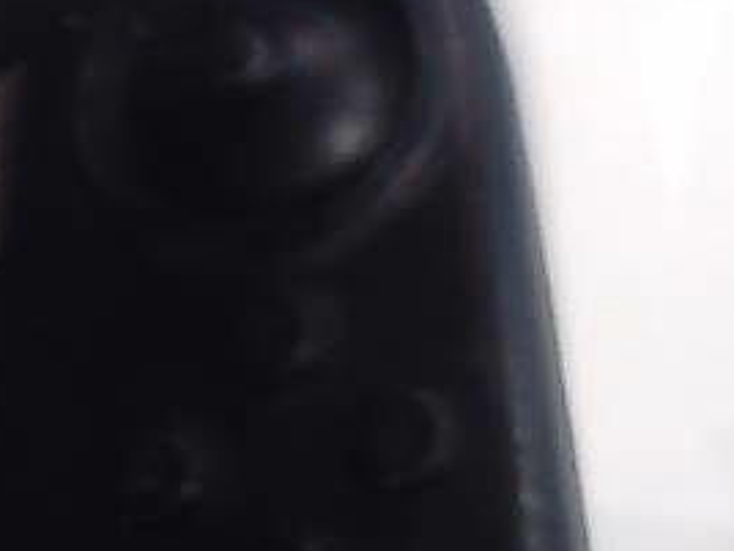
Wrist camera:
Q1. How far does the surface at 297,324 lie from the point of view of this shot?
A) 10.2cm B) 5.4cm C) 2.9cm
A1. A) 10.2cm

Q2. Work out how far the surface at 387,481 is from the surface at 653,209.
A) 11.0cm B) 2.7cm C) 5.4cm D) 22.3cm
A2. C) 5.4cm

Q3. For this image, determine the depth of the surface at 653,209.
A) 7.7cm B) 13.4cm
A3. B) 13.4cm

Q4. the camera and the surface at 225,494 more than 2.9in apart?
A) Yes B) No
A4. A) Yes

